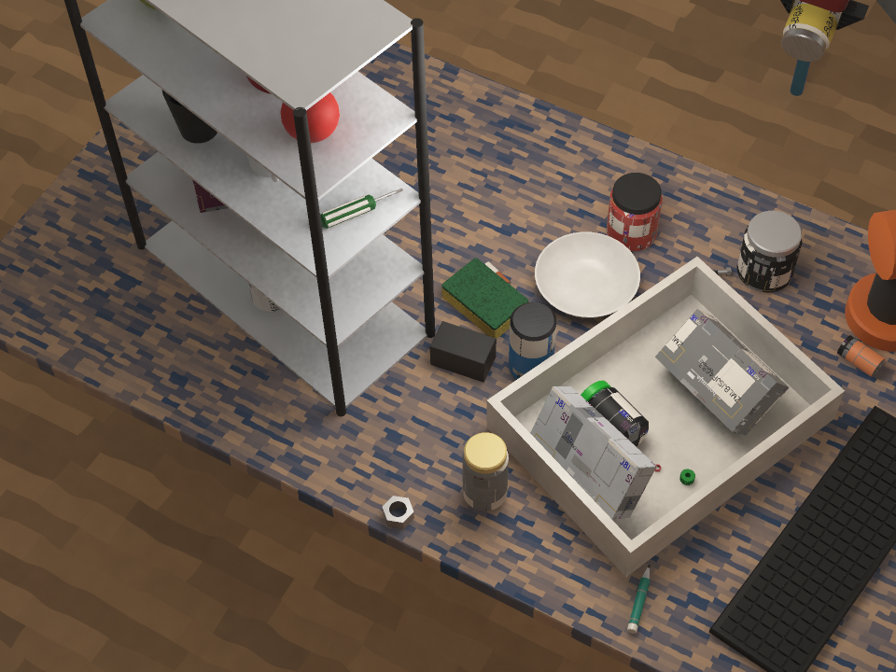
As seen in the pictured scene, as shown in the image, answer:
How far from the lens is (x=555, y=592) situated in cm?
211.2

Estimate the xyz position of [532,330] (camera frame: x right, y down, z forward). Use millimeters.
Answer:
(118, -7, 2200)

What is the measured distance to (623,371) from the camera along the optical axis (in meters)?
2.30

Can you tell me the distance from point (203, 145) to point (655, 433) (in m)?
0.75

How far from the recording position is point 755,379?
2180mm

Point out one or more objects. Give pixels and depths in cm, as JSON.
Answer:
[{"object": "jar", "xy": [635, 211], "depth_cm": 234.3}, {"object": "box", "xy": [593, 452], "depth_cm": 211.3}]

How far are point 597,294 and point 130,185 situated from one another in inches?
28.13

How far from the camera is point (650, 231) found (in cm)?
238.9

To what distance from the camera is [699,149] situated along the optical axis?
11.128 ft

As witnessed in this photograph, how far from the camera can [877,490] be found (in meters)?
2.17

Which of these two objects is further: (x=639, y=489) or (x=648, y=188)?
(x=648, y=188)

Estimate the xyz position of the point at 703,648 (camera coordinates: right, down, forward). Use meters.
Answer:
(0.335, 0.410, 2.064)

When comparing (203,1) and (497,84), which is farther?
(497,84)

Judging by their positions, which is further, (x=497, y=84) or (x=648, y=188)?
(x=497, y=84)

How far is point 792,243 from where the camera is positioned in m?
2.30

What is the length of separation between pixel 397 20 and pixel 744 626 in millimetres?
905

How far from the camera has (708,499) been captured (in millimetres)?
2126

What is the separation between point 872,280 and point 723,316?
0.758ft
